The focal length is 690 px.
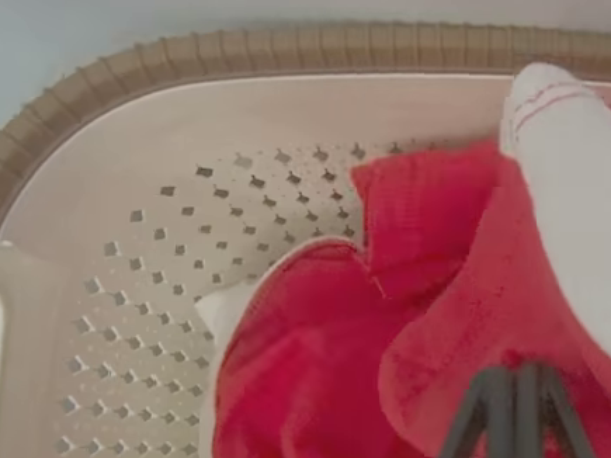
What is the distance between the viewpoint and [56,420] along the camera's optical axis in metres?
0.219

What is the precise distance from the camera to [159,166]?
0.222m

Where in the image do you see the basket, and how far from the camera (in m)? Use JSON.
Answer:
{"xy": [460, 45], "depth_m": 0.198}

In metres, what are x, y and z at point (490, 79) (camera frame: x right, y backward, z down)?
(0.051, -0.194, -0.043)

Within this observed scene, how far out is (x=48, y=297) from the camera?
21.7 centimetres

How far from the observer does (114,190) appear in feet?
0.731

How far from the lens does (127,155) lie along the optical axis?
21.9cm

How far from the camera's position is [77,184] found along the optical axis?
0.217 metres

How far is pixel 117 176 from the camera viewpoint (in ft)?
0.727

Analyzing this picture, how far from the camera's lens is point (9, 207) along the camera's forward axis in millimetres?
208
